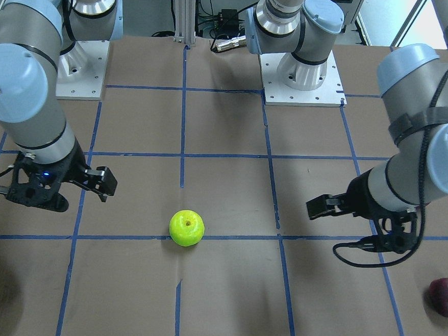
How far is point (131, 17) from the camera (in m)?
2.293
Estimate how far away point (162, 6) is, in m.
2.329
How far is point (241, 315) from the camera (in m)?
0.770
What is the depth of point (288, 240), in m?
0.862
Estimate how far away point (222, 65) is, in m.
1.144
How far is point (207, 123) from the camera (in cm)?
103.1
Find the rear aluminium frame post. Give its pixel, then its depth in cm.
(184, 33), 116.1 cm
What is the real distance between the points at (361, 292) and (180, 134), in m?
0.608
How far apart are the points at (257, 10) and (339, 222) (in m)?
0.572
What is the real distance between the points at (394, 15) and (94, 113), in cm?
251.7
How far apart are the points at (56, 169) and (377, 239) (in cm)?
46.9
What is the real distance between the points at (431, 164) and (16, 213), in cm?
86.4
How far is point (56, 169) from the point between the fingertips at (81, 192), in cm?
17.4
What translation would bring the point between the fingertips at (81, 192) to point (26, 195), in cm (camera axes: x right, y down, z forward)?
-1.2, 0.0, -17.9
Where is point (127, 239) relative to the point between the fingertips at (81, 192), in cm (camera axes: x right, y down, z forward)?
5.0, 11.6, 16.6
